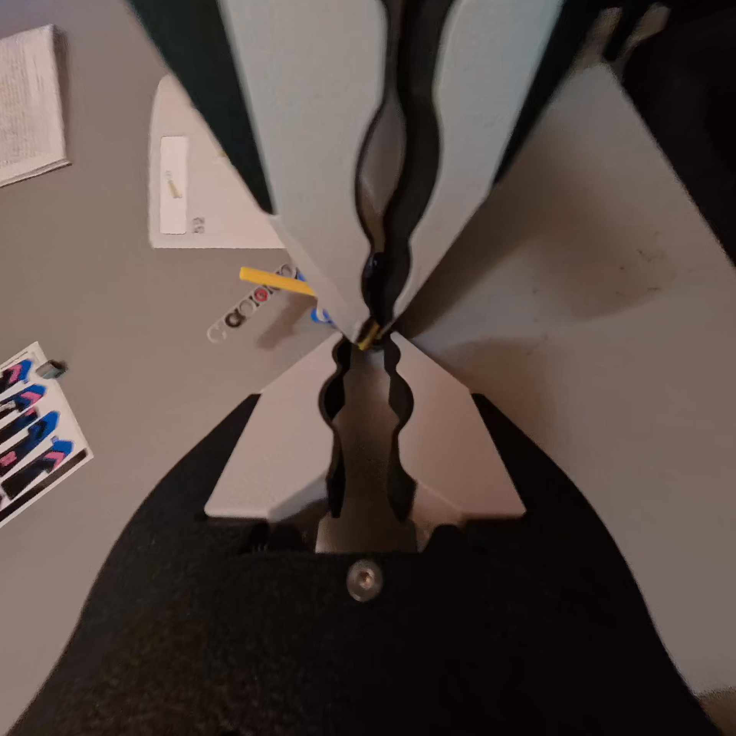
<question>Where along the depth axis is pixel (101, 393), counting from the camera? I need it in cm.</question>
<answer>16.0 cm</answer>
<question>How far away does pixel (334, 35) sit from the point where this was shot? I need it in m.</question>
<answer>0.051 m</answer>
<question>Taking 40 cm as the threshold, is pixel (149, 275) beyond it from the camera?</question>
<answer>No</answer>
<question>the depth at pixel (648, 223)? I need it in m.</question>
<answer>0.155 m</answer>
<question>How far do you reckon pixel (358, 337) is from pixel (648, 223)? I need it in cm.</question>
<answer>16.1 cm</answer>
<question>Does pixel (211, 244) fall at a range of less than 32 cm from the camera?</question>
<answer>Yes</answer>
